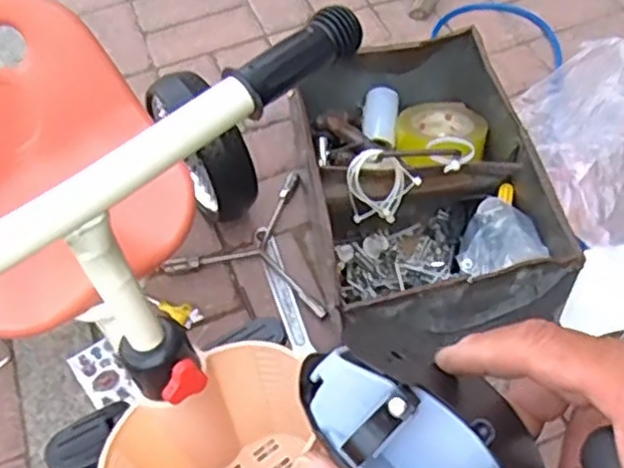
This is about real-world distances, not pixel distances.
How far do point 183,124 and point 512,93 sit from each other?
0.849 meters

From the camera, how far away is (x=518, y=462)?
0.315m

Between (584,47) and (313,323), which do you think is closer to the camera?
(313,323)

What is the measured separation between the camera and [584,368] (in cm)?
25.9

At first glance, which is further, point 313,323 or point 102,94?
point 313,323

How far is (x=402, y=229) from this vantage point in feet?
3.173

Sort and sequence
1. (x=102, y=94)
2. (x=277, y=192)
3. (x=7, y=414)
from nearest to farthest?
1. (x=102, y=94)
2. (x=7, y=414)
3. (x=277, y=192)

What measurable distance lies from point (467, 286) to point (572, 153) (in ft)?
1.032

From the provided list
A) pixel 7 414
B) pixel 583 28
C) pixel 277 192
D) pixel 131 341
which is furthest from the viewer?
pixel 583 28

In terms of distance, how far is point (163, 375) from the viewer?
0.439m

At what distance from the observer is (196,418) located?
1.620 ft

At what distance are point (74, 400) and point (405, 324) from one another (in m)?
0.408

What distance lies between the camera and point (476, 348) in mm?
288

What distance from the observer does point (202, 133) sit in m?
0.378

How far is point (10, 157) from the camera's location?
0.624 metres

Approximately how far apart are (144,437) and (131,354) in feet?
0.207

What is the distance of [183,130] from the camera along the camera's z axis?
376 millimetres

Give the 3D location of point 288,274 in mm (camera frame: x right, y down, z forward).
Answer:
(-31, 53, 943)

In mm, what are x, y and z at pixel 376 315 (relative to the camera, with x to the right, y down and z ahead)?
(69, 87, 767)

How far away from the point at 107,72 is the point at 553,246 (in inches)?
20.92

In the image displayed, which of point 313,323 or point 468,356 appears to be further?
point 313,323

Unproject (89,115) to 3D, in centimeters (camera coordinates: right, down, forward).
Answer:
(-19.9, -10.6, 64.5)

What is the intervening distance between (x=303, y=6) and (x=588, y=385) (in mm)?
1070
